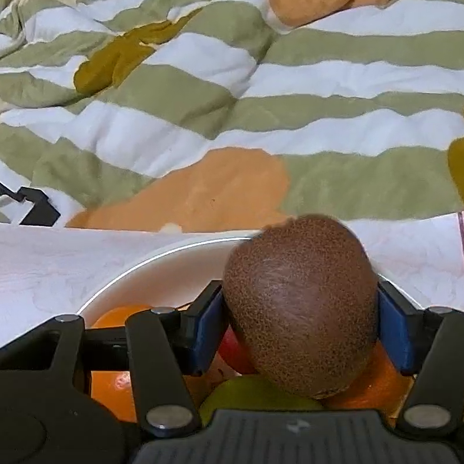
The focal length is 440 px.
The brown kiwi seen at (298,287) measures 1.8in across.
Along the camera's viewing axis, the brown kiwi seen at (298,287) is 4.7in out.
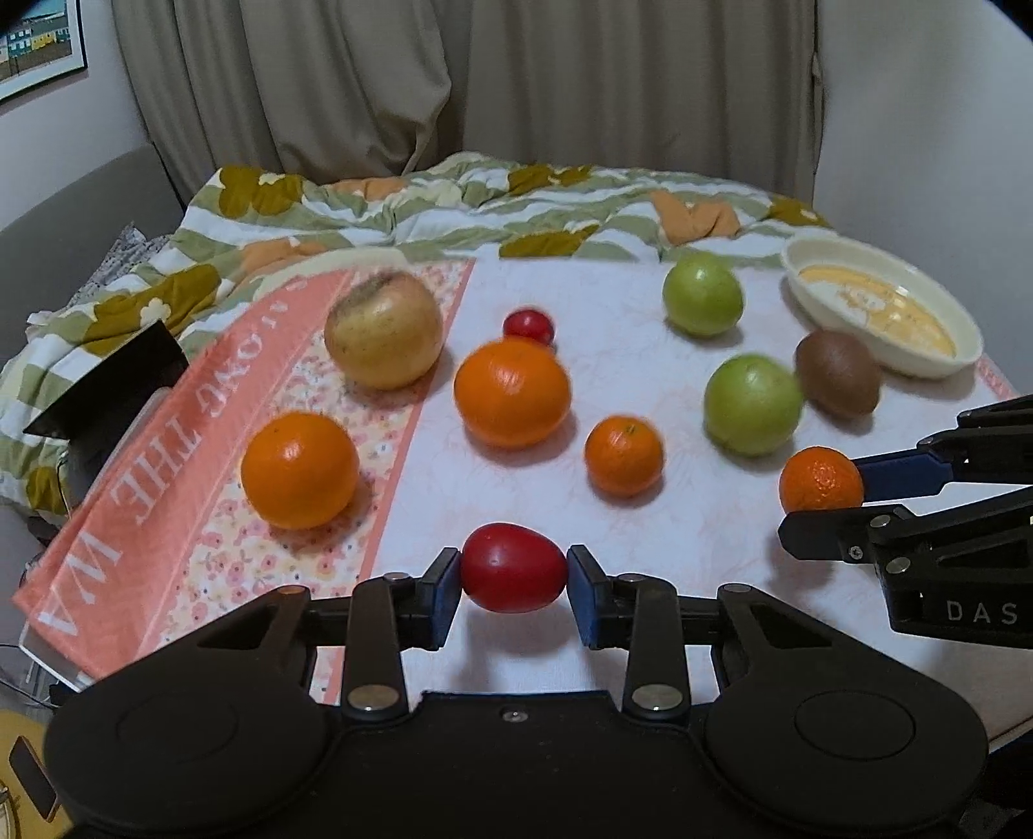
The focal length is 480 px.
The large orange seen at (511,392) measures 2.2in across.
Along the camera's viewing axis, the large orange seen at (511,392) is 8.7in out.
